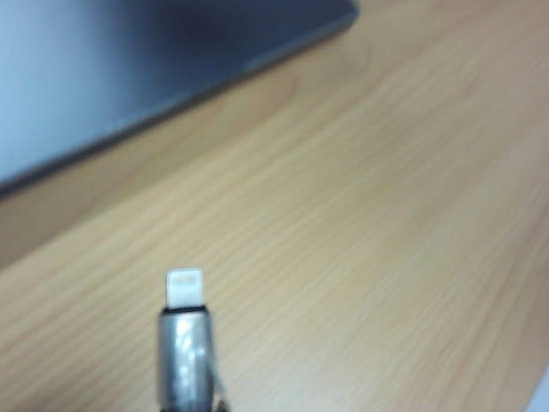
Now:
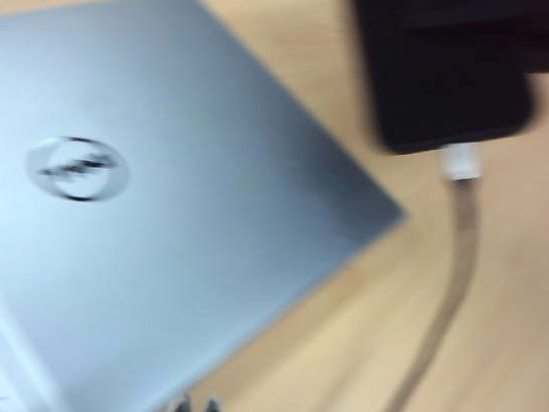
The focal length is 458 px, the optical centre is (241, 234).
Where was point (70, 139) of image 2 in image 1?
out of view
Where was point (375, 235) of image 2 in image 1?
[315, 35]
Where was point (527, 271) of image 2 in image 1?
[479, 107]
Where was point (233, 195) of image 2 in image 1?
out of view
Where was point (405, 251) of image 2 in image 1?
[350, 69]
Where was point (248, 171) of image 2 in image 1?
out of view
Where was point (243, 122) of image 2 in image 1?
out of view
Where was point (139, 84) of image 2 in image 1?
out of view
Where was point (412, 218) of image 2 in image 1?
[361, 36]
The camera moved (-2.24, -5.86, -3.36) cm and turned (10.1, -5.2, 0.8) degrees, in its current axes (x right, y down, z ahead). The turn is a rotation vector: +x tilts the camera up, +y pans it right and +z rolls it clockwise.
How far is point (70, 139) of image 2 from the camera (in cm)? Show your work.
Match in image 1: out of view, so can't triangulate
Depth ≈ 23.6 cm
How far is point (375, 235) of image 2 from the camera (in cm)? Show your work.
Match in image 1: (315, 35)
Lens distortion: small
Corrected for the turn = (315, 35) rotated by (-10.1, 5.2, -0.8) degrees = (351, 121)
Parallax in y = 121 - 235 = -114 px
Pixels from centre = 121 - 234 = -113 px
Depth = (focal length · move down - pixels from centre · move ahead) / parallax = (458 · (-5.86) - (-113) · (-3.36)) / (-114) = (-2683.88 - 379.68) / (-114) = -3063.56 / (-114) = 26.9 cm
